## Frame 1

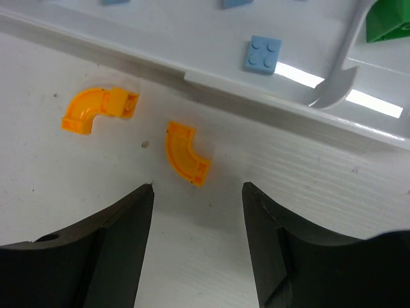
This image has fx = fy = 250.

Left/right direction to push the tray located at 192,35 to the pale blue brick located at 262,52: right.
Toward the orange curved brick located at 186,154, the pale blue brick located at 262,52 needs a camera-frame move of 4.2cm to the left, 5.3cm down and 2.5cm forward.
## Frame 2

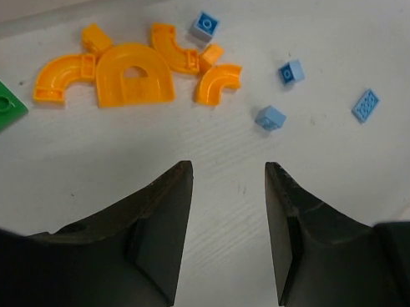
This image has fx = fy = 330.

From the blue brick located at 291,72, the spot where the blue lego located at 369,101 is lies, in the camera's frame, 7.9cm to the right, 1.9cm down and 4.4cm forward.
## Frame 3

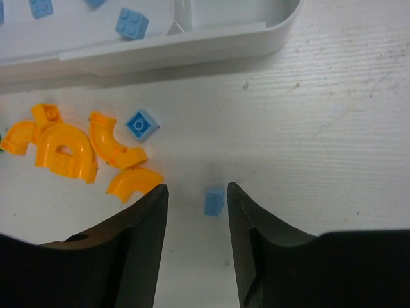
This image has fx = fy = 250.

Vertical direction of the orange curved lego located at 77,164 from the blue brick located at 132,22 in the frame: down
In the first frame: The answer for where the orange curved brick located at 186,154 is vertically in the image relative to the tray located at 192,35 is down.
